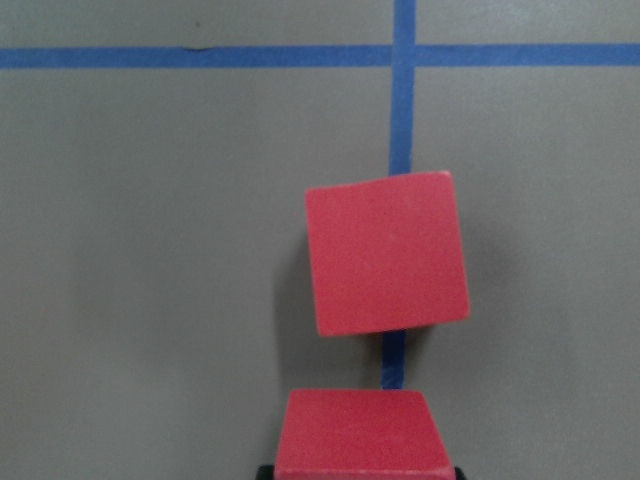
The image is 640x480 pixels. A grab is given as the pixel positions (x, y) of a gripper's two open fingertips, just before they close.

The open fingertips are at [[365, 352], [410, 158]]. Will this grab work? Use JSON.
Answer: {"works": true}

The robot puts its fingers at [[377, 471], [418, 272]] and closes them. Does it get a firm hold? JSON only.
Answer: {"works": false, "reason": "finger_hits_object"}

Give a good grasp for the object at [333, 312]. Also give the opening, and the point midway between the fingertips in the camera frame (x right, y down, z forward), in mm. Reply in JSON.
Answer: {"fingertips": [[290, 266], [475, 244]], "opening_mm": 72, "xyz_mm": [24, 7, 180]}

